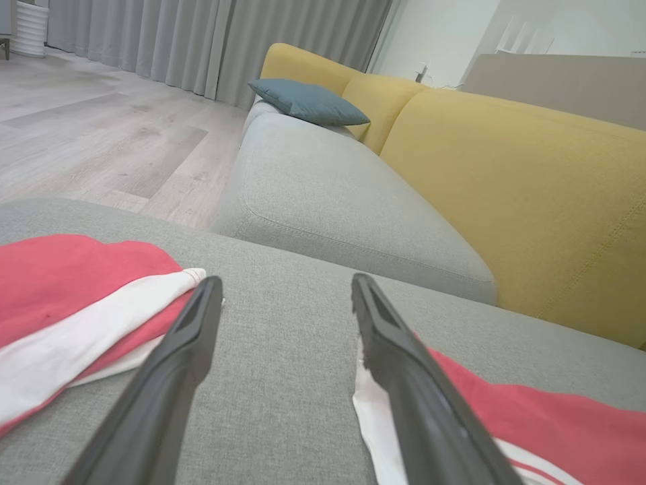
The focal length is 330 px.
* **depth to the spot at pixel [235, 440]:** 166mm
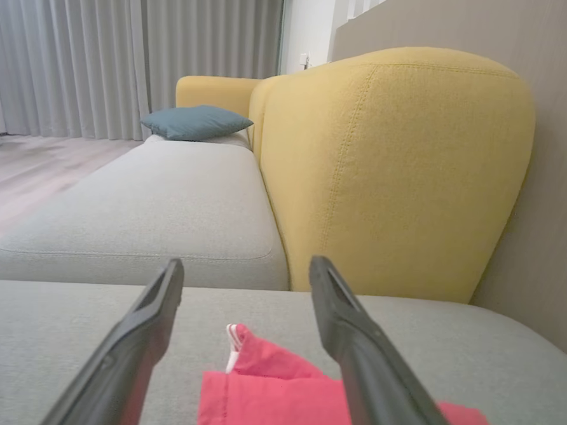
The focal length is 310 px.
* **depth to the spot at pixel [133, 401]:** 62mm
